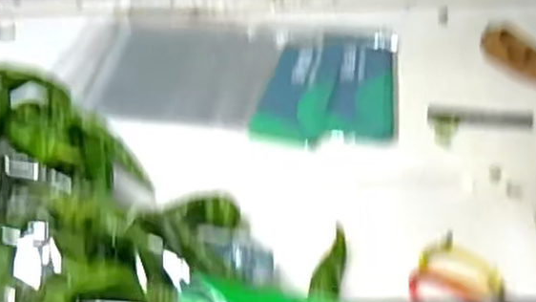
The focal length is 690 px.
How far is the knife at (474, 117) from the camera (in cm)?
95.2
